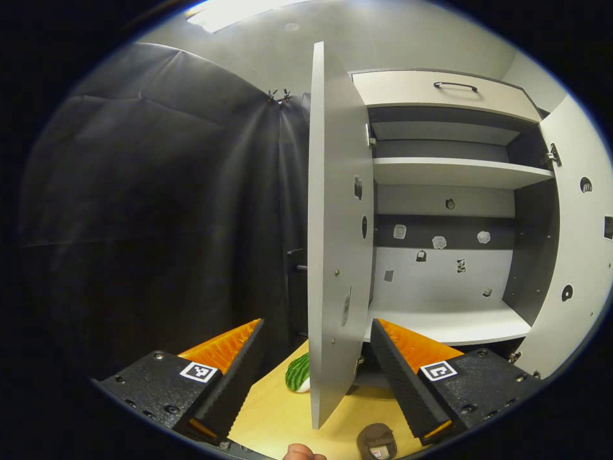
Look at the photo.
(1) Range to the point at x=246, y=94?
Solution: About 78.7 cm from the camera.
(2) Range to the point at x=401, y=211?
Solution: About 61.8 cm from the camera.
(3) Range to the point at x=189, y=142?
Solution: About 61.0 cm from the camera.
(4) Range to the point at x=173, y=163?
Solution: About 57.1 cm from the camera.
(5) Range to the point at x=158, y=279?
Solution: About 53.2 cm from the camera.
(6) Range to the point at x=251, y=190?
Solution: About 86.6 cm from the camera.
